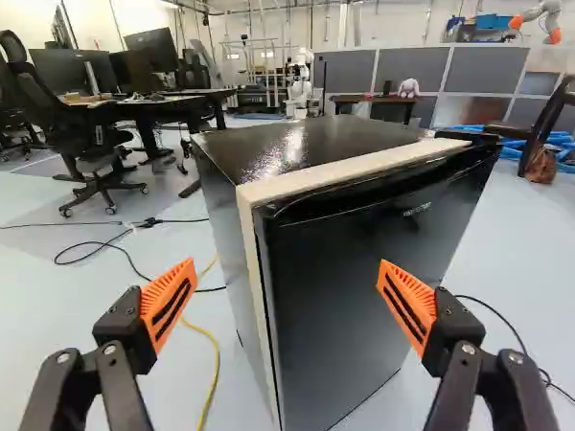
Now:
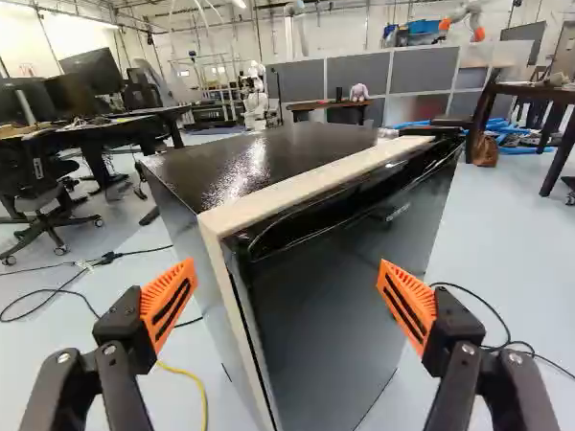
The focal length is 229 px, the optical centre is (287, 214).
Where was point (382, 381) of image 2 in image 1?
[383, 377]
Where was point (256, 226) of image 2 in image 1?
[284, 200]
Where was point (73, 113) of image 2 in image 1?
[132, 87]
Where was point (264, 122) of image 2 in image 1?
[304, 111]
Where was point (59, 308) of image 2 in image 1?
[105, 260]
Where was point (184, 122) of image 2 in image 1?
[229, 104]
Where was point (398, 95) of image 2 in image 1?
[452, 94]
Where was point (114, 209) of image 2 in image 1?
[159, 179]
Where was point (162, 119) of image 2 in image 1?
[209, 100]
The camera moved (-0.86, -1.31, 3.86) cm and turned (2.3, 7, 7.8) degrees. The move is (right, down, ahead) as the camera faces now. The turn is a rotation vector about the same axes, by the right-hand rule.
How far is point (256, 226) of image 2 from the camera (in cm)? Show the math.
In image 1: (284, 200)
Lens distortion: small
Corrected for the turn = (284, 200) rotated by (-2.3, -7, -7.8) degrees = (255, 212)
Disparity in y = 212 - 226 = -14 px
Pixels from centre = 212 - 214 = -2 px
Depth = (focal length * move down - pixels from centre * move ahead) / disparity = (229 * (-1.31) - (-2) * 3.86) / (-14) = (-299.99 - (-7.72)) / (-14) = -292.27 / (-14) = 20.9 cm
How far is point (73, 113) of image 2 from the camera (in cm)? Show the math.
In image 1: (132, 87)
Lens distortion: small
Corrected for the turn = (132, 87) rotated by (-2.3, -7, -7.8) degrees = (74, 112)
Disparity in x = 74 - 73 = 1 px, too small to triangulate
Depth ≈ 172.3 cm
